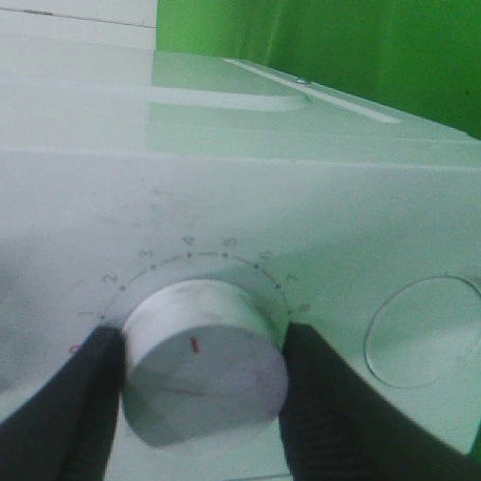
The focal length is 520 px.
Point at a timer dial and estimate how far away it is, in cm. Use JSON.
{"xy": [208, 384], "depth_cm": 10.6}
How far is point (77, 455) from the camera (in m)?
0.074
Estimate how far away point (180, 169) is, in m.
0.105
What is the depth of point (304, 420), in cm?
9.5
